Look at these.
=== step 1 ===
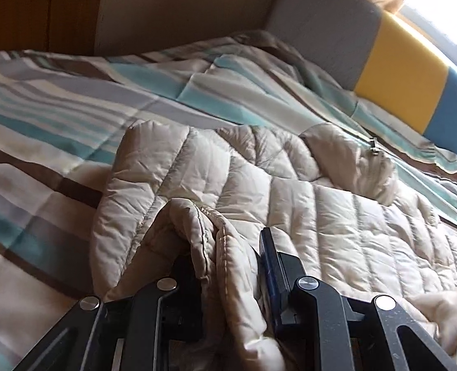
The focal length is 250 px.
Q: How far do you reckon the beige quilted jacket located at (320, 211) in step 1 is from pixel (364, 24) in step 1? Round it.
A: Straight-line distance, the beige quilted jacket located at (320, 211) in step 1 to pixel (364, 24) in step 1: 82cm.
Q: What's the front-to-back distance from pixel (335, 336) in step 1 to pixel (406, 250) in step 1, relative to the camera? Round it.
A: The front-to-back separation from pixel (335, 336) in step 1 back to pixel (406, 250) in step 1 is 17cm.
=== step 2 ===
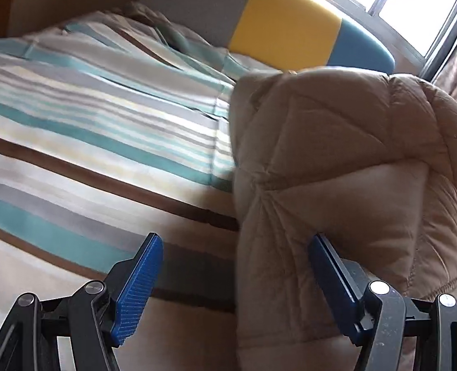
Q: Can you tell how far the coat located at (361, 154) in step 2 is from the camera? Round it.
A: The distance from the camera to the coat located at (361, 154) in step 2 is 11cm.
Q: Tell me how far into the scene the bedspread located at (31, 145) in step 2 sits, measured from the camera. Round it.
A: The depth of the bedspread located at (31, 145) in step 2 is 19cm.
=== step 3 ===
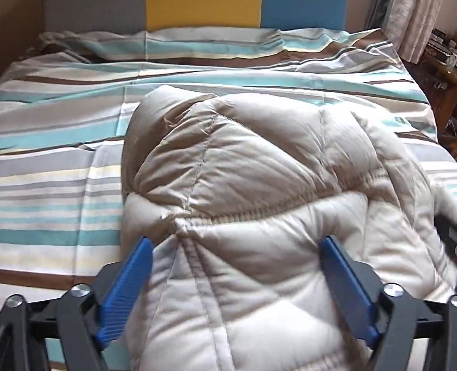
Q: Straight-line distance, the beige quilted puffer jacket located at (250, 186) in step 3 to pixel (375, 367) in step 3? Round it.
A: The estimated distance from pixel (375, 367) in step 3 to the beige quilted puffer jacket located at (250, 186) in step 3 is 9cm.
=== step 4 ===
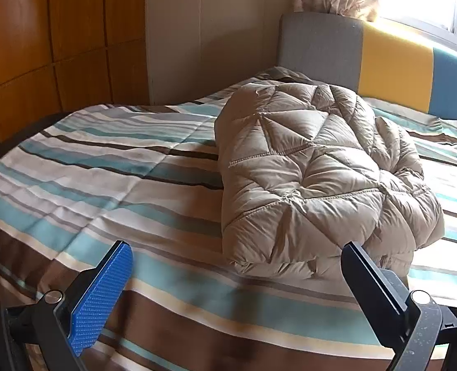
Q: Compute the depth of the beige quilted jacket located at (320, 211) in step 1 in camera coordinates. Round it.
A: The distance from the camera to the beige quilted jacket located at (320, 211) in step 1 comes out to 22cm.
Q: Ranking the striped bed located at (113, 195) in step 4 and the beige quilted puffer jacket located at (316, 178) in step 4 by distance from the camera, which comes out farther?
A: Comparing how far the striped bed located at (113, 195) in step 4 and the beige quilted puffer jacket located at (316, 178) in step 4 are from the camera, the farther is the striped bed.
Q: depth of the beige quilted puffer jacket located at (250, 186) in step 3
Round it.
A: The depth of the beige quilted puffer jacket located at (250, 186) in step 3 is 12cm.
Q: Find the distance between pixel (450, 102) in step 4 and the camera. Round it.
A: Pixel (450, 102) in step 4 lies at roughly 86cm from the camera.
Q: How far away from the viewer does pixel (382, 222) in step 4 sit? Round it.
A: Pixel (382, 222) in step 4 is at a depth of 22cm.
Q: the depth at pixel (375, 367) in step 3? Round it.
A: Seen from the camera, pixel (375, 367) in step 3 lies at a depth of 4cm.
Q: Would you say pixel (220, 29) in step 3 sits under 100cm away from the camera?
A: Yes
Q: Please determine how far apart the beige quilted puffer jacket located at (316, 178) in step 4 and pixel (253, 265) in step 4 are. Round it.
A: From the beige quilted puffer jacket located at (316, 178) in step 4 to pixel (253, 265) in step 4 it is 11cm.
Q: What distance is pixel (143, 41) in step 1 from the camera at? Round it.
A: In camera coordinates, pixel (143, 41) in step 1 has a depth of 116cm.
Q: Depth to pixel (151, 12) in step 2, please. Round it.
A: The photo places pixel (151, 12) in step 2 at a depth of 69cm.
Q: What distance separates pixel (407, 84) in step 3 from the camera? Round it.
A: The scene depth at pixel (407, 84) in step 3 is 62cm.
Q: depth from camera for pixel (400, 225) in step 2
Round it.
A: The distance between the lens and pixel (400, 225) in step 2 is 9cm.
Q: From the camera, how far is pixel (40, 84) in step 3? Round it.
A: Relative to the camera, pixel (40, 84) in step 3 sits at a depth of 48cm.
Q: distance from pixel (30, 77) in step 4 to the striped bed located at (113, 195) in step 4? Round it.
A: Measured point to point, pixel (30, 77) in step 4 and the striped bed located at (113, 195) in step 4 are 95cm apart.
